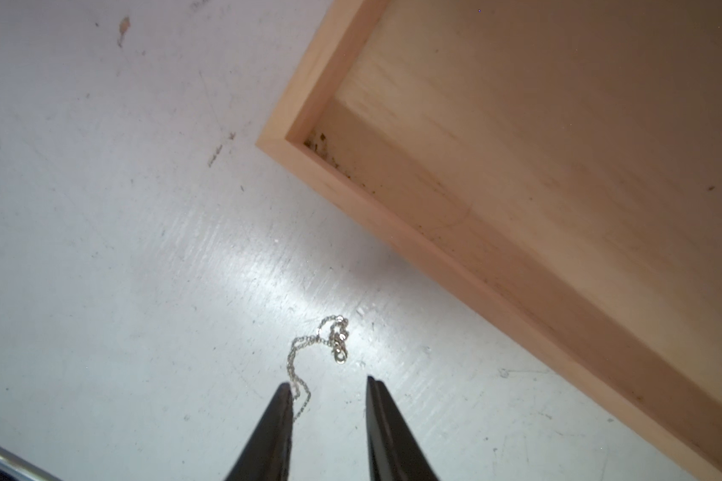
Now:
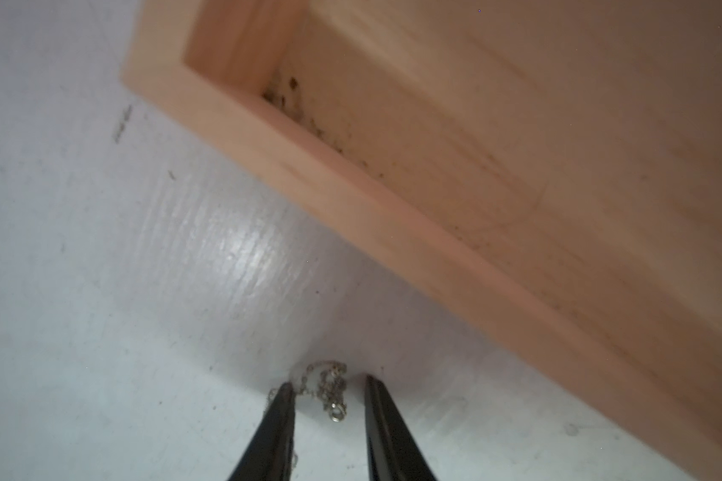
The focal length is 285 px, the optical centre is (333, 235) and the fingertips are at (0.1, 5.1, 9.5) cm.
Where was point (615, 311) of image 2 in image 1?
[522, 284]
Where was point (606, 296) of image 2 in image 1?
[515, 274]
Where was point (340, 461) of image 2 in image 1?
[341, 396]
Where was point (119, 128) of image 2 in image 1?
[212, 158]
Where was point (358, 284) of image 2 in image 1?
[357, 263]
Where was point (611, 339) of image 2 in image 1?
[522, 303]
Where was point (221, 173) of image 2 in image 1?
[274, 187]
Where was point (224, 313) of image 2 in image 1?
[267, 281]
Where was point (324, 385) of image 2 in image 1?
[332, 335]
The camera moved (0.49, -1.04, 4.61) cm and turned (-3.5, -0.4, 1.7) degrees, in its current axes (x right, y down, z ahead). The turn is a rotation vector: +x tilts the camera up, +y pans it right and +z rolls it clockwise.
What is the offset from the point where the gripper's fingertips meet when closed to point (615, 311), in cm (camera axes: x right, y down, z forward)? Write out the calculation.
In image 1: (522, 284)
Lens distortion: small
With the camera's turn undone = (522, 284) rotated by (3.5, 0.4, -1.7) degrees = (524, 261)
Shift in x = 524 - 615 = -91 px
Pixels from centre = 524 - 333 = 191 px
Depth = (focal length * move right - pixels from centre * move ahead) / shift = (285 * 0.49 - 191 * 4.61) / (-91) = (139.65 - 880.51) / (-91) = -740.86 / (-91) = 8.1 cm
Right of the camera: about 8.1 cm
Down from the camera: about 2.0 cm
Offset = (right, down, depth) - fingertips = (8.1, 2.0, 8.1) - (0.1, 5.1, 9.5) = (8.0, -3.1, -1.4) cm
If I closed now, would that point be between the fingertips? no
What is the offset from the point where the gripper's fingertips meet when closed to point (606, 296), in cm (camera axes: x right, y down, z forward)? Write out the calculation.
In image 1: (515, 274)
Lens distortion: small
With the camera's turn undone = (515, 274) rotated by (3.5, 0.4, -1.7) degrees = (518, 251)
Shift in x = 518 - 606 = -88 px
Pixels from centre = 518 - 333 = 185 px
Depth = (focal length * move right - pixels from centre * move ahead) / shift = (285 * 0.49 - 185 * 4.61) / (-88) = (139.65 - 852.85) / (-88) = -713.2 / (-88) = 8.1 cm
Right of the camera = (x - centre x) * depth / focal length = (606 - 333) * 8.1 / 285 = 7.8 cm
Down from the camera = (y - centre y) * depth / focal length = (296 - 235) * 8.1 / 285 = 1.7 cm
Offset = (right, down, depth) - fingertips = (7.8, 1.7, 8.1) - (0.1, 5.1, 9.5) = (7.7, -3.4, -1.4) cm
If I closed now, would that point be between the fingertips? no
